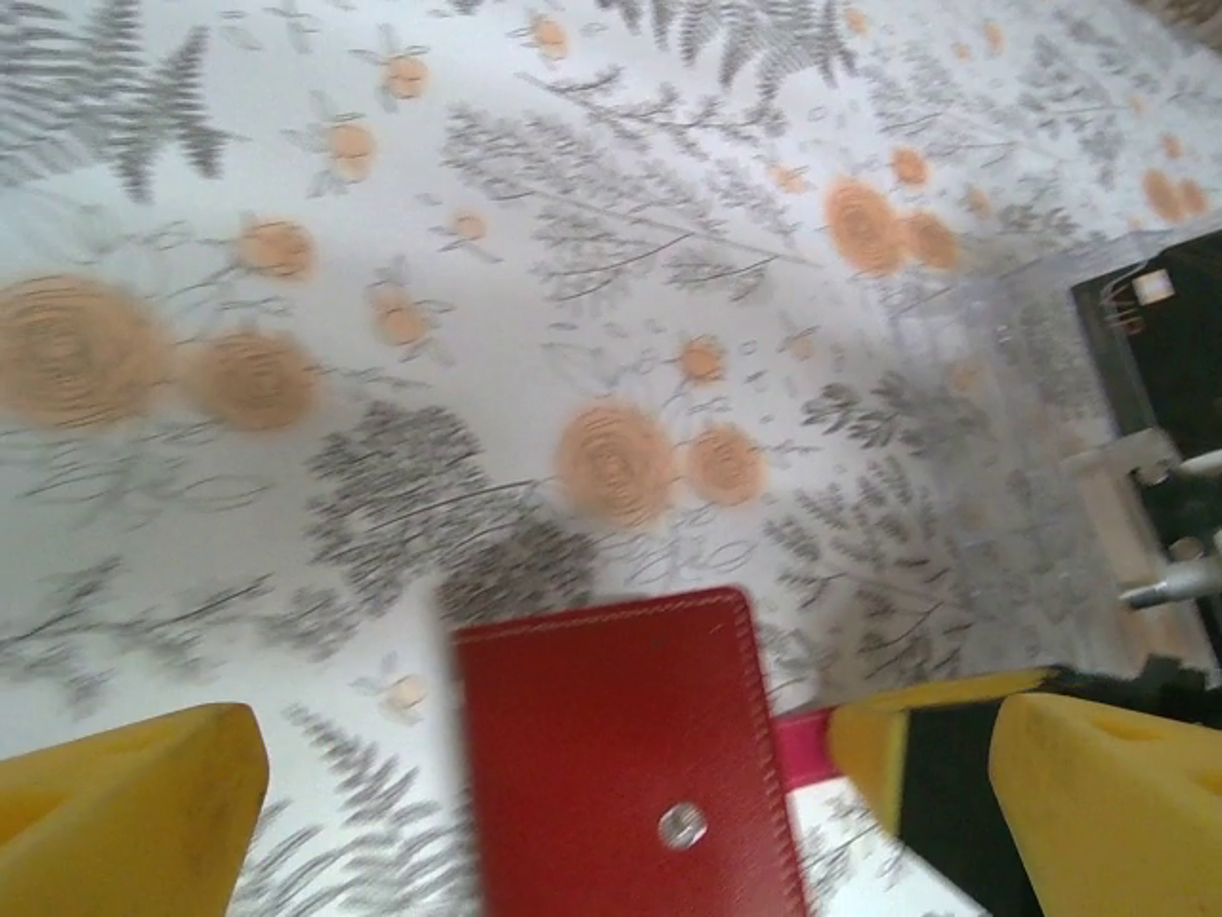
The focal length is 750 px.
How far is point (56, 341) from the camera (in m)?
0.177
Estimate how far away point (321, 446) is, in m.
0.198
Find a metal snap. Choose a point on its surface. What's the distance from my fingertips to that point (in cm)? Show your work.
Where the fingertips would meet: pixel (631, 732), depth ≈ 9.4 cm
Metal snap: pixel (682, 826), depth ≈ 17.4 cm
Ahead = object depth - fingertip depth = 17.4 - 9.4 = 8.0 cm
Right of the fingertips ≈ 1.4 cm
Down from the fingertips ≈ 5.2 cm
Straight-line distance = √(ahead² + right² + down²) = √(8.0² + 1.4² + 5.2²) = 9.6 cm
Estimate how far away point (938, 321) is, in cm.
32.9
